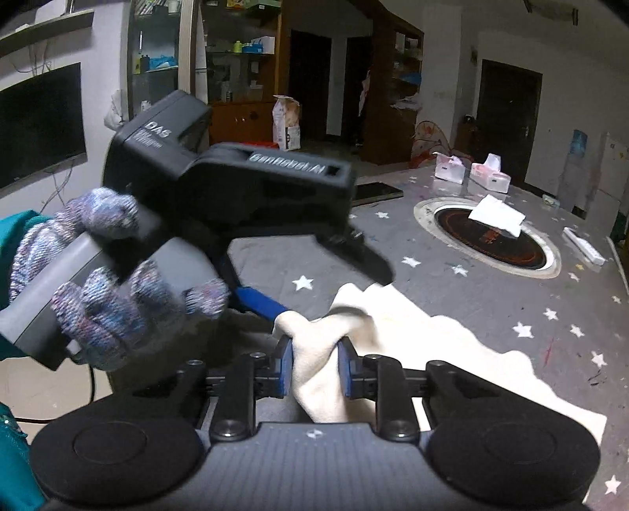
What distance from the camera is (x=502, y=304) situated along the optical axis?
0.943 feet

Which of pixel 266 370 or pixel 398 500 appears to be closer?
pixel 398 500

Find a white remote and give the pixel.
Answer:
(583, 245)

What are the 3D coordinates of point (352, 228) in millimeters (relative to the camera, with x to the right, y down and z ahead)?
(19, -22, 144)

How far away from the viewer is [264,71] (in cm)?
201.8

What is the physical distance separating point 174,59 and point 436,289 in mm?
1749

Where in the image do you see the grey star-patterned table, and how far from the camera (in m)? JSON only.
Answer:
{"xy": [491, 307], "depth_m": 0.283}

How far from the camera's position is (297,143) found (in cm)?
221.1

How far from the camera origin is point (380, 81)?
3.094 m

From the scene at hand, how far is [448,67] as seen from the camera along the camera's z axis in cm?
298.4

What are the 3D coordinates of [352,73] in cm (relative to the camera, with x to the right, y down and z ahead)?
(61.7, -326.3, 397.0)

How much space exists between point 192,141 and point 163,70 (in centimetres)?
161.5

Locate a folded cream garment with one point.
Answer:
(425, 353)

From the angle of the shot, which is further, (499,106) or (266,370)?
(499,106)

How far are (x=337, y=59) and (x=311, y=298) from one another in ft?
17.147

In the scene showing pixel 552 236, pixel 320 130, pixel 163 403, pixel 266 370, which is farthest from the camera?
pixel 320 130

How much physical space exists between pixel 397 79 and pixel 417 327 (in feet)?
13.022

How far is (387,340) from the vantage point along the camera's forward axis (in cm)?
21.0

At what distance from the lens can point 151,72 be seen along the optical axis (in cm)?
112.1

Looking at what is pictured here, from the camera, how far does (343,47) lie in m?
3.842
